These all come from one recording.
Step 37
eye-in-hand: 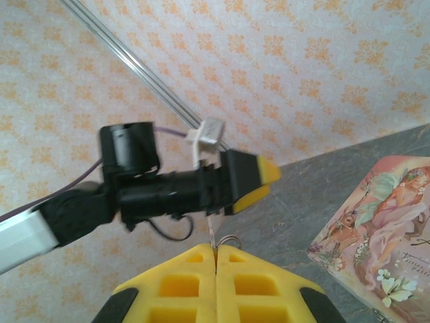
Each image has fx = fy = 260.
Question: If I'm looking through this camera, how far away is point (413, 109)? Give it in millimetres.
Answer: 493 millimetres

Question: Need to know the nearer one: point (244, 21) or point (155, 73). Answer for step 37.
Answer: Point (244, 21)

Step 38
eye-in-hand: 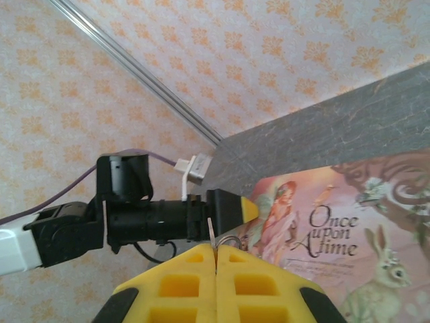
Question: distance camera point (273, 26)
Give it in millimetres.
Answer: 536 millimetres

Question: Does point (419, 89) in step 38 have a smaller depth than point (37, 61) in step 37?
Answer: Yes

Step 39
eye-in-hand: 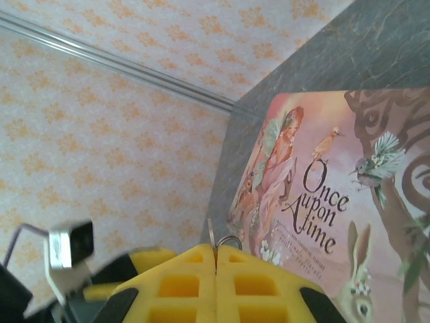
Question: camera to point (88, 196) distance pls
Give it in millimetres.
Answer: 694 millimetres

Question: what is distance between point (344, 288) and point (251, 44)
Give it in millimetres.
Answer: 515 millimetres

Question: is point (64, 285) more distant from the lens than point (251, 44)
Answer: No

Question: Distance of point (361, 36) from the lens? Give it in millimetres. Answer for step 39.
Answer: 333 millimetres

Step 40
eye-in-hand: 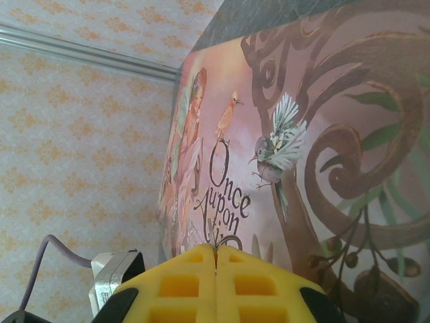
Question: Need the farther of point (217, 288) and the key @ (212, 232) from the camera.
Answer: The key @ (212, 232)

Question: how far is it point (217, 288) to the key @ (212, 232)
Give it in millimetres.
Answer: 85 millimetres

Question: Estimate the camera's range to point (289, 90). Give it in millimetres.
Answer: 95 millimetres

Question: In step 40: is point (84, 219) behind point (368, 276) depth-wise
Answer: Yes

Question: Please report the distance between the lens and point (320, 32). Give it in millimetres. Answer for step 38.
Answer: 501 millimetres

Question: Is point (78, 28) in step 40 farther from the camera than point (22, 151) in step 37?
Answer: No

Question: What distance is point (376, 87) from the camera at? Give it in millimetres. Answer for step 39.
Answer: 284 millimetres

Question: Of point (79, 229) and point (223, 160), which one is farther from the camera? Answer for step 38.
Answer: Point (223, 160)

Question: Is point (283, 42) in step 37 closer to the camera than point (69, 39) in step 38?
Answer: Yes

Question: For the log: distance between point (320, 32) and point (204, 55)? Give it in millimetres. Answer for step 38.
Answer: 302 millimetres

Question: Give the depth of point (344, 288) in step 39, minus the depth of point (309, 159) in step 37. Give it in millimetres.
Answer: -561 millimetres

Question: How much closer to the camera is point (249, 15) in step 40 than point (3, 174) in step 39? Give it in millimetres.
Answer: 310 millimetres

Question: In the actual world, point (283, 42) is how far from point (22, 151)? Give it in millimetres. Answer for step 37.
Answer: 706 millimetres

